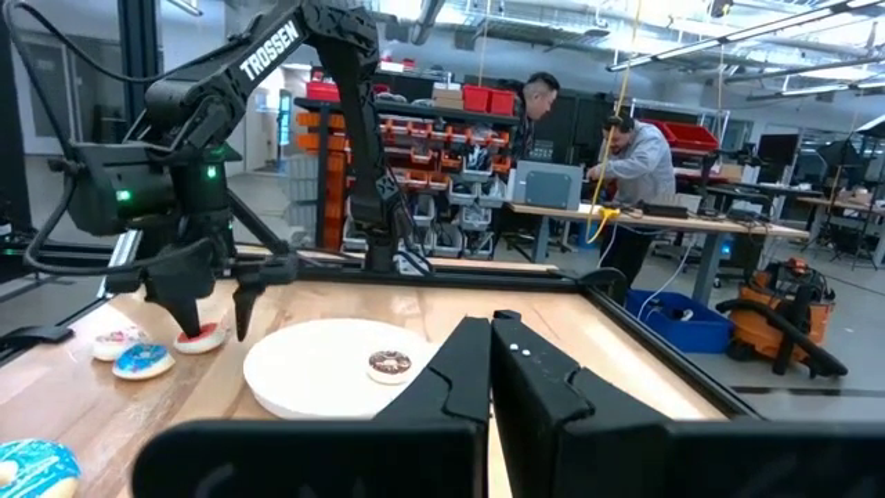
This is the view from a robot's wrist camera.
Q1. Tell me whether the hand should shift up or down, as the wrist camera sees it, to point at the white plate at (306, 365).
A1. down

Q2. Tell me whether the hand should shift up or down, as the wrist camera sees it, to point at the blue donut at (44, 461).
A2. down

Q3. If the hand keeps moving straight where it points, how far until the fingertips are level with the white plate (centimeters)?
A3. approx. 29.1 cm

Q4. Can you see if the blue donut at (44, 461) is left of the fingertips? True or false?
A4. true

Q5. how much further forward from fingertips to the blue donut at (44, 461)
(Unit: centimeters)
A5. approx. 11.7 cm

Q6. The gripper must shift which way to line up with the white plate, left or right?
A6. left

